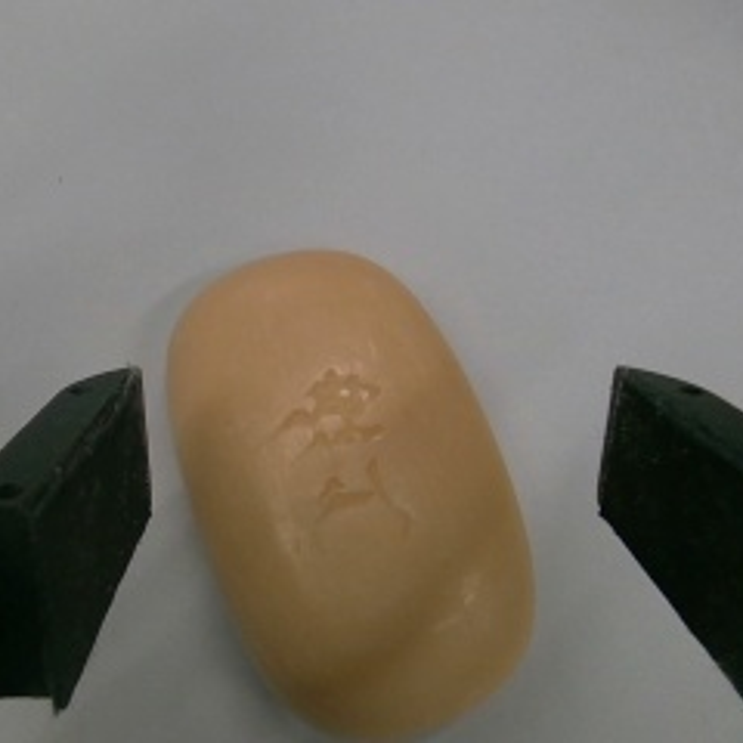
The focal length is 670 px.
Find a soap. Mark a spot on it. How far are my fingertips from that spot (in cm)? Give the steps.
Where the fingertips would meet: pixel (360, 416), depth ≈ 11.4 cm
Soap: pixel (351, 487), depth ≈ 11.7 cm
Ahead = object depth - fingertip depth = 11.7 - 11.4 = 0.3 cm
Right of the fingertips ≈ -0.1 cm
Down from the fingertips ≈ 1.3 cm
Distance = √(ahead² + right² + down²) = √(0.3² + (-0.1)² + 1.3²) = 1.3 cm
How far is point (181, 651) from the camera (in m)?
0.128
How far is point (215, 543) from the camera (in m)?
0.121
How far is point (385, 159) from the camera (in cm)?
16.8
